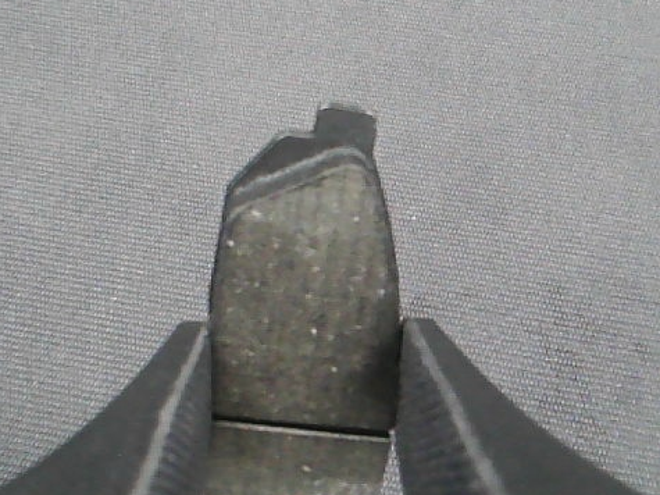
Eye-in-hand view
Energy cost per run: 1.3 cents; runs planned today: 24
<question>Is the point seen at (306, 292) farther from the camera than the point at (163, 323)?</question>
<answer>no</answer>
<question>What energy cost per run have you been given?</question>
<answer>1.3 cents per run</answer>
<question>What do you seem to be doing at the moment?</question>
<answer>I seem to be gripping something, or about to, over a grey fabric surface.</answer>
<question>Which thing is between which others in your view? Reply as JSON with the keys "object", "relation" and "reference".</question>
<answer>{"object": "dark flat piece with a tab at the top", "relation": "between", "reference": "two dark gripper fingers"}</answer>
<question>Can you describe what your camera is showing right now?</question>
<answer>A dark, worn-looking flat piece with a narrow tab at its top sits between two dark gripper fingers, against a grey woven fabric surface.</answer>
